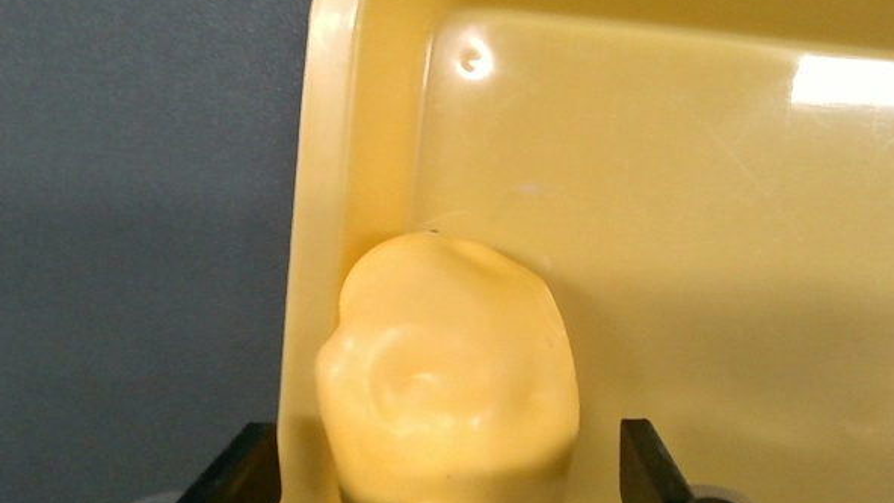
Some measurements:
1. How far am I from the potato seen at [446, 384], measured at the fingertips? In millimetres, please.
roughly 49 millimetres
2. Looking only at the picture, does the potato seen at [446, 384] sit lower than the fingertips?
no
